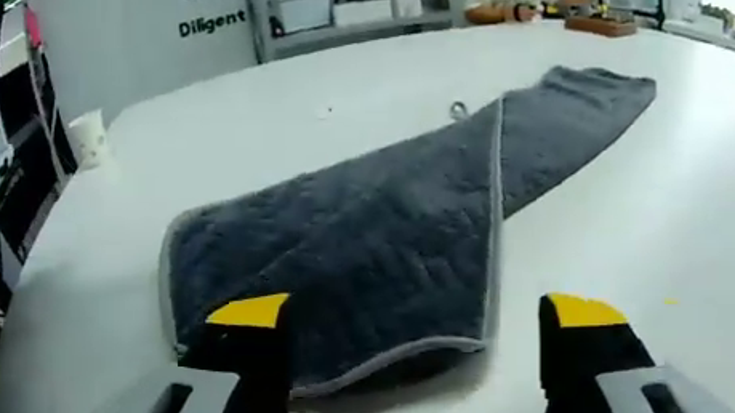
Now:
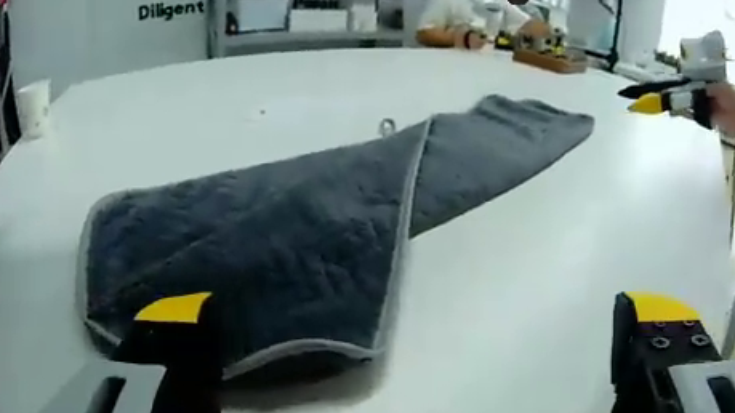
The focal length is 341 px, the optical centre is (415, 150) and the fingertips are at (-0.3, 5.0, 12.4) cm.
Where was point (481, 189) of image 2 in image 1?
[562, 165]
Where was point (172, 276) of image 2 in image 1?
[266, 288]
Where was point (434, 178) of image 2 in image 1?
[516, 158]
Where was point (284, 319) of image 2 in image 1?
[389, 319]
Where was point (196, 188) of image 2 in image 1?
[275, 195]
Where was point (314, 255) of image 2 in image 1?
[412, 251]
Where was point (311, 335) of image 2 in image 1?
[423, 333]
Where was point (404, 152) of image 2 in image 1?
[483, 135]
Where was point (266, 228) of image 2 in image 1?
[359, 228]
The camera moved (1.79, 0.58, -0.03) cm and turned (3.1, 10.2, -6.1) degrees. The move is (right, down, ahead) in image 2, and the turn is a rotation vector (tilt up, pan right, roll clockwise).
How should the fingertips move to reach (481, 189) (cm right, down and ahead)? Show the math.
Same point in image 1: (562, 165)
Lens distortion: too large to triangulate
Estimated depth: about 32.3 cm
Right of the camera = (x - centre x) * depth / focal length = (481 - 415) * 32.3 / 341 = 6.3 cm
Down from the camera = (y - centre y) * depth / focal length = (189 - 150) * 32.3 / 341 = 3.7 cm
From the fingertips = (right, down, depth) - fingertips = (6.3, 3.7, 32.3) - (-0.3, 5.0, 12.4) = (6.6, -1.3, 19.9) cm
Between the fingers? no
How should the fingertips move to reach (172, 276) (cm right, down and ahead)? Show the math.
Same point in image 1: (266, 288)
Lens distortion: too large to triangulate
Estimated depth: about 16.0 cm
Right of the camera: about -15.1 cm
Down from the camera: about 7.8 cm
From the fingertips = (right, down, depth) - fingertips = (-15.1, 7.8, 16.0) - (-0.3, 5.0, 12.4) = (-14.8, 2.8, 3.6) cm
Between the fingers? no
